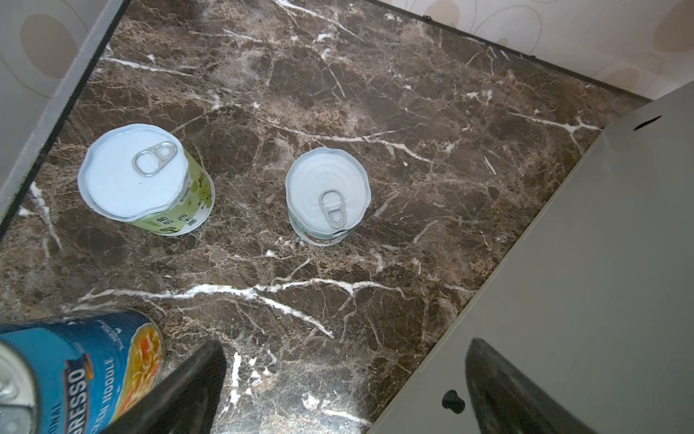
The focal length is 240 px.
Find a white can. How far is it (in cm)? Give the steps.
Location: (143, 183)
Edges: (134, 225), (165, 130)
Size in the image = sqrt((165 - 134)**2 + (225 - 130)**2) = 100 px
Real size ~ 7.4 cm
Depth = focal length * real size / size in the image = 240 * 7.4 / 100 = 17.8 cm
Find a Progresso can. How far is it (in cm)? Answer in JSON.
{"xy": [80, 366], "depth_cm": 13.5}
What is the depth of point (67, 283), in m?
0.215
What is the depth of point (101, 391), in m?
0.144
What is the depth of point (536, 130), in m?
0.349
